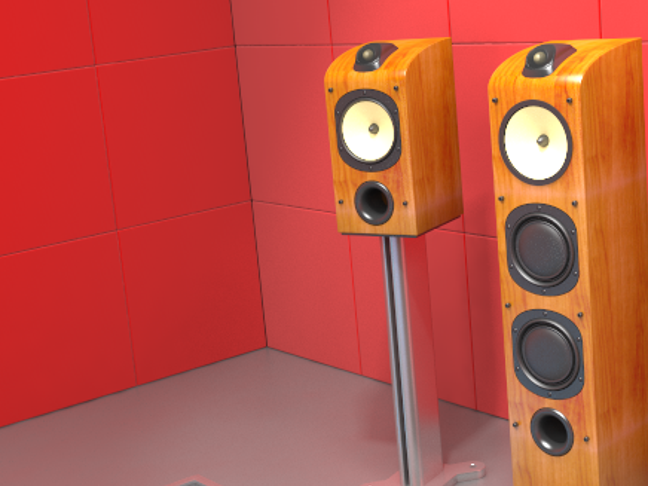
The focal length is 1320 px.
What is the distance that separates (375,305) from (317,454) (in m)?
0.62

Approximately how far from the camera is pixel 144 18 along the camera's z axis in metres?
3.98

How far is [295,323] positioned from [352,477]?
1.07 metres

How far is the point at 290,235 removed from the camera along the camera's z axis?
4.16 m

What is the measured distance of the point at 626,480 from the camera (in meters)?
2.63

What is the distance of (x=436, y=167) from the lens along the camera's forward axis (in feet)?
9.59

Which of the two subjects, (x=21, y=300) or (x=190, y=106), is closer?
(x=21, y=300)

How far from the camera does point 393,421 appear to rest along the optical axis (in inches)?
142

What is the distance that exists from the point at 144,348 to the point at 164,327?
92 millimetres

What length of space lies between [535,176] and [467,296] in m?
1.09

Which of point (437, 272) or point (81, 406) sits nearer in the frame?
point (437, 272)

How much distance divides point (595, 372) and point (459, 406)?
3.89ft

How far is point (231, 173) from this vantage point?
423cm

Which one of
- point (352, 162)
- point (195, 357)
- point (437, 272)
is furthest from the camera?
point (195, 357)

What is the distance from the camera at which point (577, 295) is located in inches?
98.0

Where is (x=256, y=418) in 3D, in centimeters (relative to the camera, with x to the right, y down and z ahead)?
(-19, 50, 372)

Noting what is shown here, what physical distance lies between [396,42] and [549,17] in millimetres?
402

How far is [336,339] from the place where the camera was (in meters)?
4.07

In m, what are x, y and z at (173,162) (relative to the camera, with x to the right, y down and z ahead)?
(-0.47, -0.25, 4.10)

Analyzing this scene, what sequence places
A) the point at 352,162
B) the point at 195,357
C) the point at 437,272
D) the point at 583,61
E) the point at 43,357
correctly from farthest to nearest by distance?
the point at 195,357, the point at 43,357, the point at 437,272, the point at 352,162, the point at 583,61

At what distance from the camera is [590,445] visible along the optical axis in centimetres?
254

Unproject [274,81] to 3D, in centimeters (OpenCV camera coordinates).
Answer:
(-15, -50, 406)

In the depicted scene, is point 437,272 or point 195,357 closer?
point 437,272
